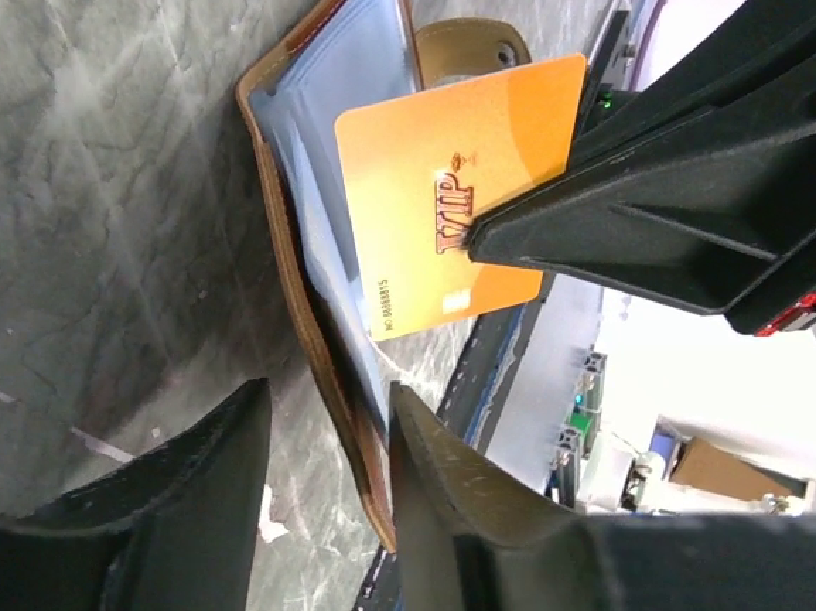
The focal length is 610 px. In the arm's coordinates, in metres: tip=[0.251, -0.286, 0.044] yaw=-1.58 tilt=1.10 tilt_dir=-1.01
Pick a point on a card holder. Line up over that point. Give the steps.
Card holder: pixel (352, 58)
Going straight down, the gripper lands at: (218, 360)
Offset right in the picture ≈ 0.045 m
Offset up in the picture ≈ 0.076 m
Picture right, in the arm's axes = (cos(yaw), sin(yaw)) = (cos(-1.58), sin(-1.58)) = (-0.009, -1.000)
Picture up, in the arm's axes = (-sin(yaw), cos(yaw)) = (1.000, -0.009)
Move = offset right × picture right + offset up × picture up = 0.045 × (-0.009, -1.000) + 0.076 × (1.000, -0.009) = (0.076, -0.046) m
Goal = tip + move = (0.251, -0.286) + (0.076, -0.046) = (0.327, -0.332) m
Length of the move = √(0.076² + (-0.046)²) = 0.089 m
Already lined up (within 0.02 m)? 0.089 ≥ 0.02, so no
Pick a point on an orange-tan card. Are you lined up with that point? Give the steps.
Orange-tan card: pixel (449, 149)
Going straight down, the gripper lands at: (218, 360)
Offset right in the picture ≈ 0.021 m
Offset up in the picture ≈ 0.057 m
Picture right, in the arm's axes = (cos(yaw), sin(yaw)) = (cos(-1.58), sin(-1.58)) = (-0.009, -1.000)
Picture up, in the arm's axes = (-sin(yaw), cos(yaw)) = (1.000, -0.009)
Move = offset right × picture right + offset up × picture up = 0.021 × (-0.009, -1.000) + 0.057 × (1.000, -0.009) = (0.057, -0.022) m
Goal = tip + move = (0.251, -0.286) + (0.057, -0.022) = (0.308, -0.308) m
Length of the move = √(0.057² + (-0.022)²) = 0.061 m
Lined up (within 0.02 m)? 0.061 ≥ 0.02, so no
